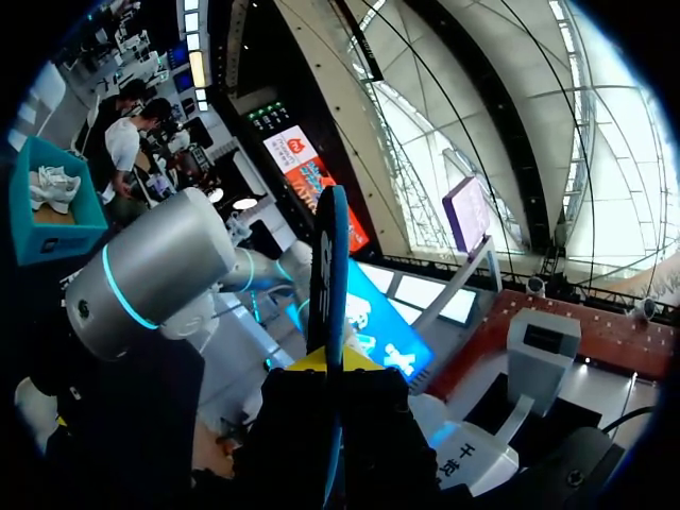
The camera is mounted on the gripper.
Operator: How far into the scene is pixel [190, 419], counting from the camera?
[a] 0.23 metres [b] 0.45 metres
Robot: b
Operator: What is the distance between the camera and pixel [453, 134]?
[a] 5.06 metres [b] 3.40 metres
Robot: b
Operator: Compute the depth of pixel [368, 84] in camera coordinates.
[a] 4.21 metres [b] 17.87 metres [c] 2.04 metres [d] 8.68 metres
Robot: a
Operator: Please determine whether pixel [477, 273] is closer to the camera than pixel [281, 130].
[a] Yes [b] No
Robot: a
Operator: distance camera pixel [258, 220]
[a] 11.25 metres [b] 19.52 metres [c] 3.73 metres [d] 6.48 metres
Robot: d
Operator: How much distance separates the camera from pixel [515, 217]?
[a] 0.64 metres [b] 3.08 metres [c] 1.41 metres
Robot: b
